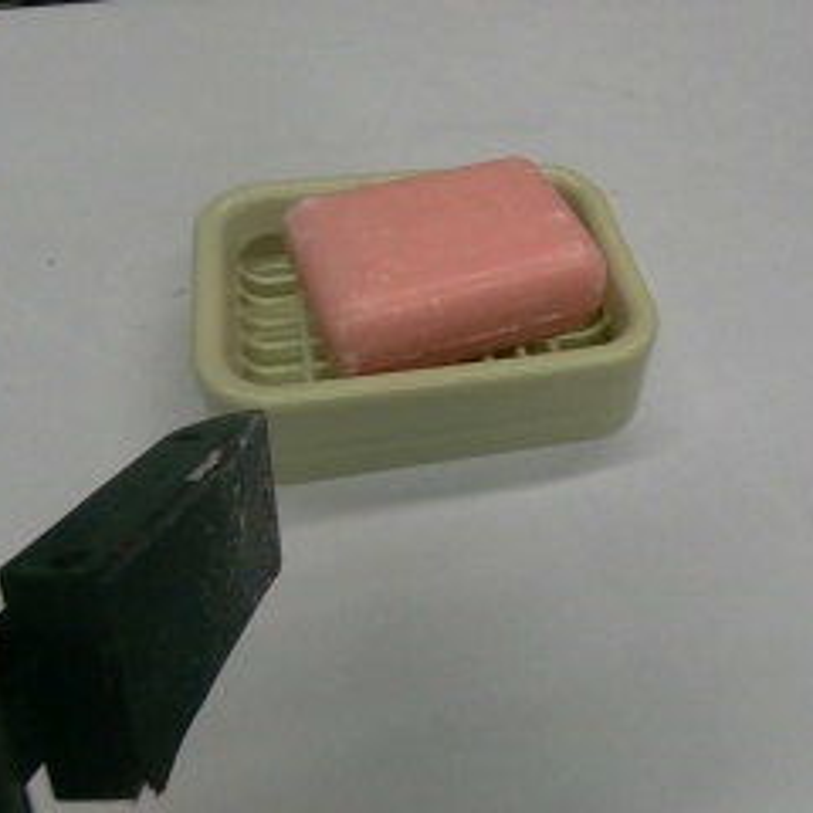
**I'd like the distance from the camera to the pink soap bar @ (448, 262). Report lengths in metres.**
~0.187 meters

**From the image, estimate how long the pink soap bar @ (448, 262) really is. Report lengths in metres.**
~0.075 meters

